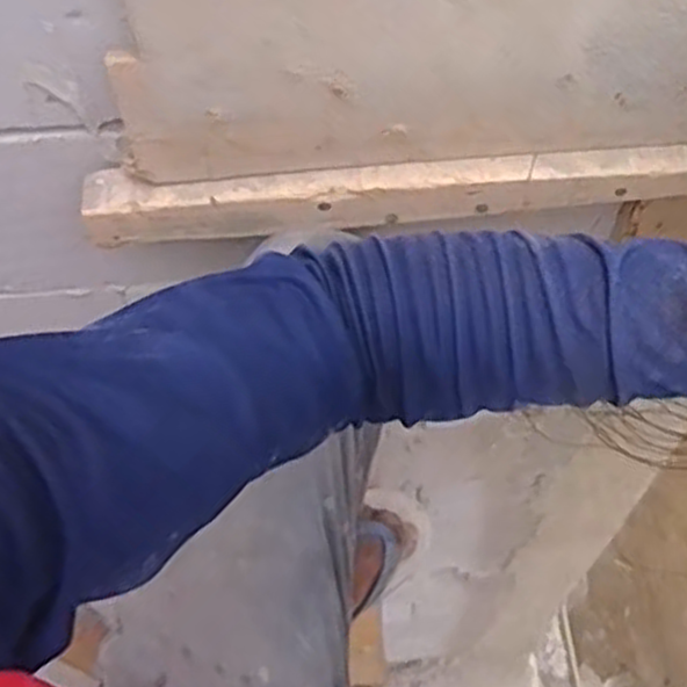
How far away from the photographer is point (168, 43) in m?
0.496

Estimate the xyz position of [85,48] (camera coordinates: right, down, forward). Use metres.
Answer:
(-0.159, -0.185, 0.536)

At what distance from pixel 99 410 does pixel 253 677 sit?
36.0cm

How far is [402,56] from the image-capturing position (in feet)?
1.711

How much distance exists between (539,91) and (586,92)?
0.109ft

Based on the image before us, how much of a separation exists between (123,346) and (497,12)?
0.312 m

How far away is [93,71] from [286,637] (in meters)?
0.383

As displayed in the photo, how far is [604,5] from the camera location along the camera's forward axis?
0.490m

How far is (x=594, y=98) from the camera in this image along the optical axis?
0.566m

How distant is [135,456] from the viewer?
0.289m

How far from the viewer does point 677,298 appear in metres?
0.333

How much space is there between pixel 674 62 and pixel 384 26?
0.655 ft

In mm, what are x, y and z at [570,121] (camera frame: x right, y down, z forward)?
(160, -157, 587)

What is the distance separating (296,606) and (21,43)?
39.5cm

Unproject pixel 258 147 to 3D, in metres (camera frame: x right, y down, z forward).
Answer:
(-0.057, -0.135, 0.587)

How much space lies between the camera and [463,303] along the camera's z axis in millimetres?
363

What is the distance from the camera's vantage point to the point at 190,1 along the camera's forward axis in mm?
471

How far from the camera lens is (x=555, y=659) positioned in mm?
2764
